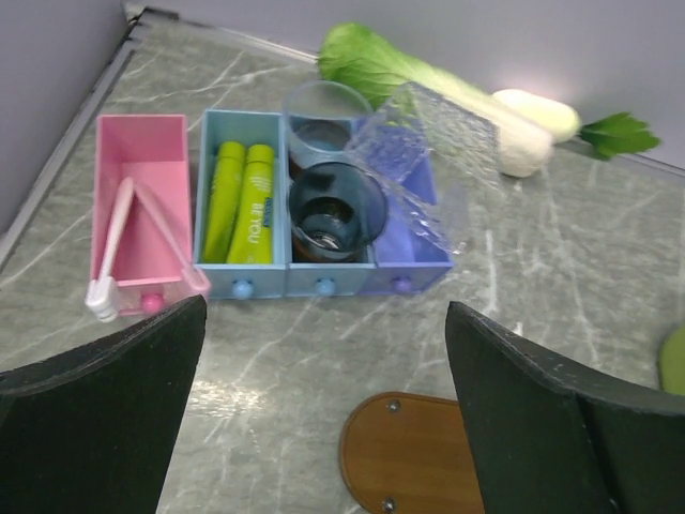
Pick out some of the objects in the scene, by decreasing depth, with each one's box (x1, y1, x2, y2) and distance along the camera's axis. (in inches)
1. white radish: [492, 89, 581, 143], 22.2 in
2. green leafy vegetable: [579, 112, 661, 160], 21.8 in
3. green leafy vegetable: [318, 22, 489, 108], 18.5 in
4. green round object: [659, 326, 685, 395], 17.7 in
5. pink plastic bin: [90, 115, 192, 315], 16.6 in
6. yellow-green tube: [202, 141, 246, 263], 16.6 in
7. yellow-green tube: [227, 145, 274, 264], 15.9 in
8. dark transparent cup: [289, 162, 389, 262], 15.4 in
9. light blue plastic bin: [280, 119, 376, 297], 14.7 in
10. purple plastic bin: [360, 156, 454, 294], 14.5 in
11. light blue plastic bin: [194, 109, 290, 300], 14.1 in
12. brown wooden board: [339, 392, 484, 514], 13.9 in

